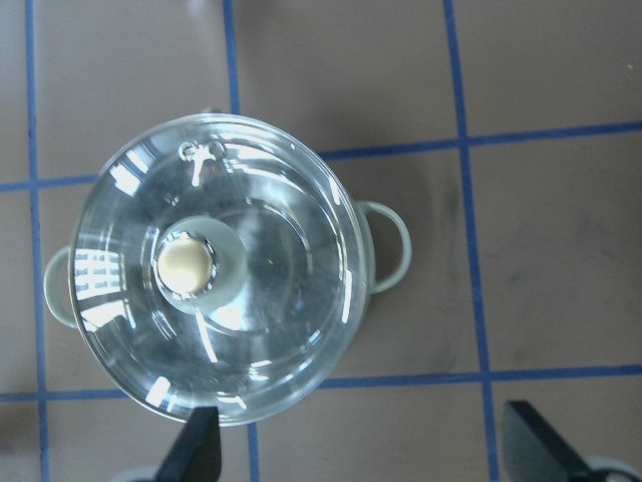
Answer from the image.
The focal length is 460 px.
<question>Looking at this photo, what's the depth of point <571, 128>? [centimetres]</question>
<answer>Approx. 47.9 centimetres</answer>
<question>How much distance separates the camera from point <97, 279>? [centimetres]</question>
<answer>Approx. 39.8 centimetres</answer>
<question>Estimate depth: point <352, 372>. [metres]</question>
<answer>Approx. 0.490 metres</answer>
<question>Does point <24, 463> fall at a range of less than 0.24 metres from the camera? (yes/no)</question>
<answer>No</answer>
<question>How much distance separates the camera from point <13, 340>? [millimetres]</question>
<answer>Approx. 530 millimetres</answer>
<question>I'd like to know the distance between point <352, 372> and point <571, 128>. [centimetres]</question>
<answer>Approx. 34.1 centimetres</answer>
